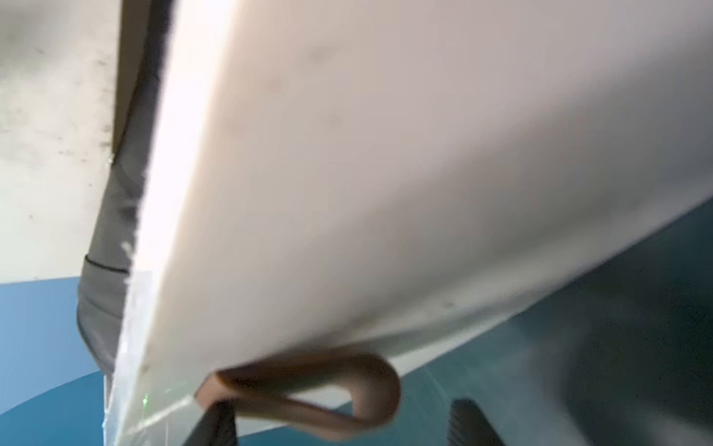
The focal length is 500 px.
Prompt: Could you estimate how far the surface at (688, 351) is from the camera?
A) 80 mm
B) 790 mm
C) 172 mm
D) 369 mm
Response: A)

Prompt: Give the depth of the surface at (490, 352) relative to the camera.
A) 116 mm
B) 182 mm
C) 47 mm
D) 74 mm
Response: A)

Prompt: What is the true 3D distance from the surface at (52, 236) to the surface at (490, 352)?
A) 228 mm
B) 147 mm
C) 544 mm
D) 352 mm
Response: B)

